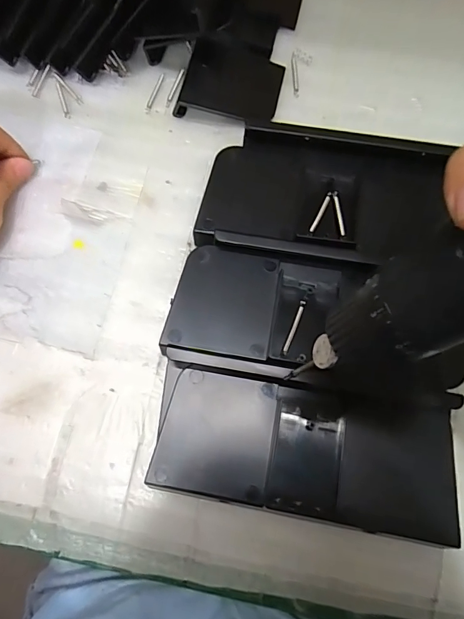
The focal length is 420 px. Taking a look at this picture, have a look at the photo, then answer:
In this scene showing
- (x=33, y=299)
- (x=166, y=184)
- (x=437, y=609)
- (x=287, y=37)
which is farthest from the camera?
(x=287, y=37)

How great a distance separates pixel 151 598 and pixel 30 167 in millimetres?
352

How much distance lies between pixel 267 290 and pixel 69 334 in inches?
5.10

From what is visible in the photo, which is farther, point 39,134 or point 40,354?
point 39,134

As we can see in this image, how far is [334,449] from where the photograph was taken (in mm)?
231

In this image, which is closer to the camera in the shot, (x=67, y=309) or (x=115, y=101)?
(x=67, y=309)

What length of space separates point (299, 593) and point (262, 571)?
0.022 metres

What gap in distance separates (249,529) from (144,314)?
144mm

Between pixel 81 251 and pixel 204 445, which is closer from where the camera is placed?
pixel 204 445

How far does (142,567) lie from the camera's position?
0.234m

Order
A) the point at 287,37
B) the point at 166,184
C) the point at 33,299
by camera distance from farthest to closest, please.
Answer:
1. the point at 287,37
2. the point at 166,184
3. the point at 33,299

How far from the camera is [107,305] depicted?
277 mm

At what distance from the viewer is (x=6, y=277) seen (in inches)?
10.86

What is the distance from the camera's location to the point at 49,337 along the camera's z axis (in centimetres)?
26.8

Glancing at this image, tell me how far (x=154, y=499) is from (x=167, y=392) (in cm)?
6.1

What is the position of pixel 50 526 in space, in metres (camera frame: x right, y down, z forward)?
(-0.104, 0.125, 0.240)

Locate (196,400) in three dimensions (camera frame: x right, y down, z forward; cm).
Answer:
(-2.0, 5.3, 24.2)

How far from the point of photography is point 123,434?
25.1 centimetres

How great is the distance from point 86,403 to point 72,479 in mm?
44

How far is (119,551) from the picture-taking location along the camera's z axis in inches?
9.34

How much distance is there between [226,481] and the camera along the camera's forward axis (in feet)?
0.747

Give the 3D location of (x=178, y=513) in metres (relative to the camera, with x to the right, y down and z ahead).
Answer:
(-0.030, 0.116, 0.238)

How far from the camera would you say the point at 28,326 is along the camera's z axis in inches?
10.62
